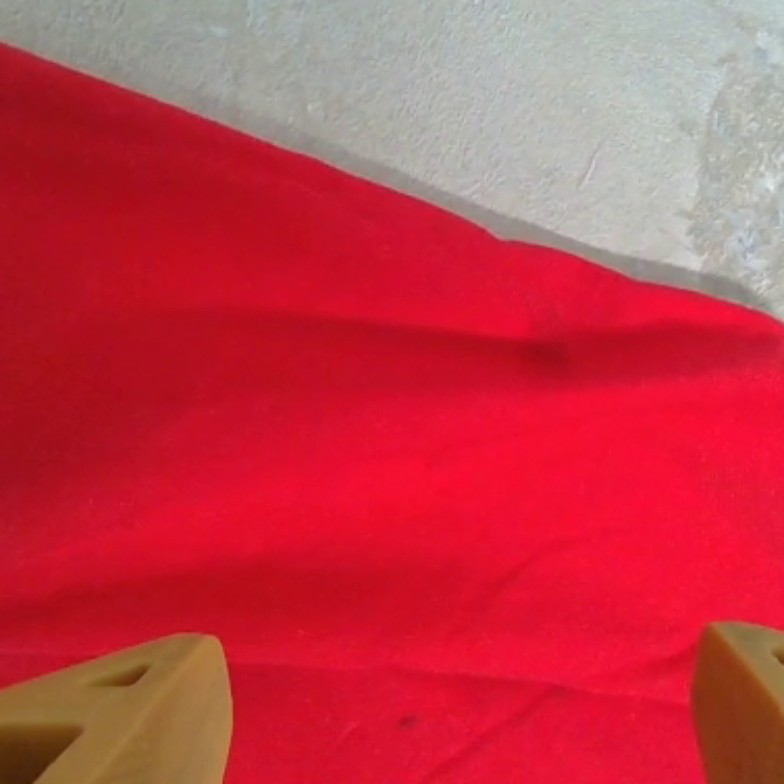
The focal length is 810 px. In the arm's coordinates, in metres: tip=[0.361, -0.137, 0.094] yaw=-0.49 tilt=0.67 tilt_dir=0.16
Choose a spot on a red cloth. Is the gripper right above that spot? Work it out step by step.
Red cloth: pixel (138, 373)
Spot straight below the gripper: (255, 523)
Error right in the picture ≈ -0.020 m
Error up in the picture ≈ 0.030 m
Picture right, in the arm's axes = (cos(yaw), sin(yaw)) = (cos(-0.49), sin(-0.49)) = (0.882, -0.471)
Picture up, in the arm's axes = (-sin(yaw), cos(yaw)) = (0.471, 0.882)
Move = error right · picture right + error up · picture up = -0.020 · (0.882, -0.471) + 0.030 · (0.471, 0.882) = (-0.004, 0.036) m
Target = tip + move = (0.361, -0.137) + (-0.004, 0.036) = (0.357, -0.101) m
Length of the move = √((-0.004)² + 0.036²) = 0.036 m
Lined up (within 0.02 m)? 0.036 ≥ 0.02, so no
